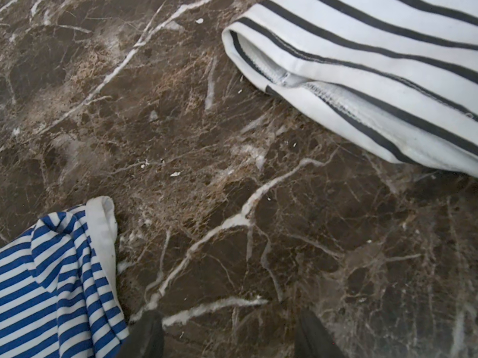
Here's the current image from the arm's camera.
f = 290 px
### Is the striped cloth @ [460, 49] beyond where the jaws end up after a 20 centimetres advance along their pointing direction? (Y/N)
N

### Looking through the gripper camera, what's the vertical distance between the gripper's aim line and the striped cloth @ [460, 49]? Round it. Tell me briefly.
Just 7 centimetres up.

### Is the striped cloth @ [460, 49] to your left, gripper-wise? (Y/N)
N

